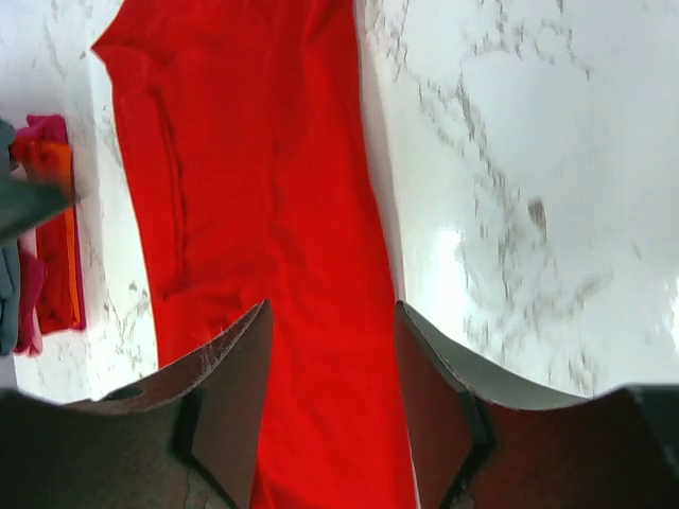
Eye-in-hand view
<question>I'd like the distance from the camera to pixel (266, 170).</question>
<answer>0.272 meters from the camera.</answer>
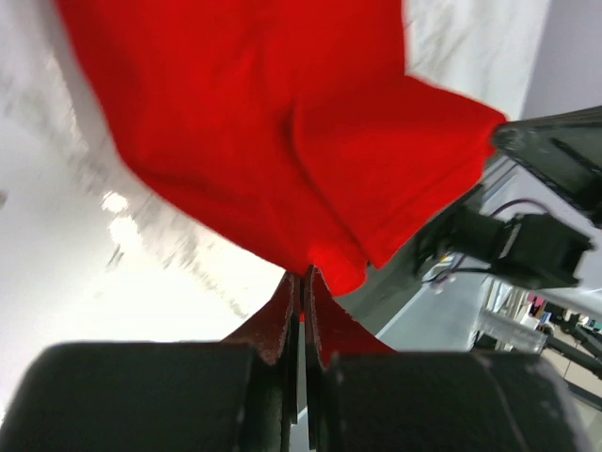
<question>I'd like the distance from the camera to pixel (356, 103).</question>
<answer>0.233 meters from the camera.</answer>
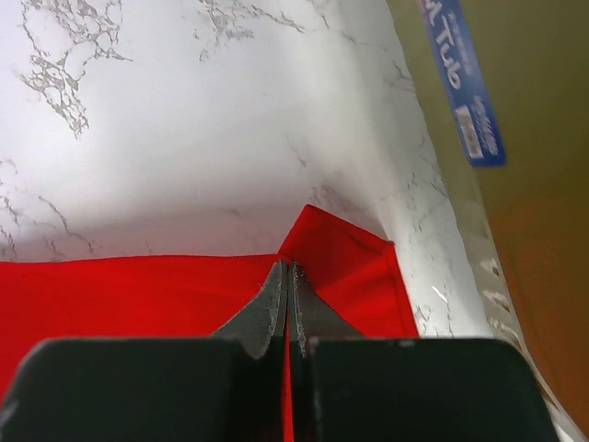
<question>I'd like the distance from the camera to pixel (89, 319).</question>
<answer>0.230 meters from the camera.</answer>
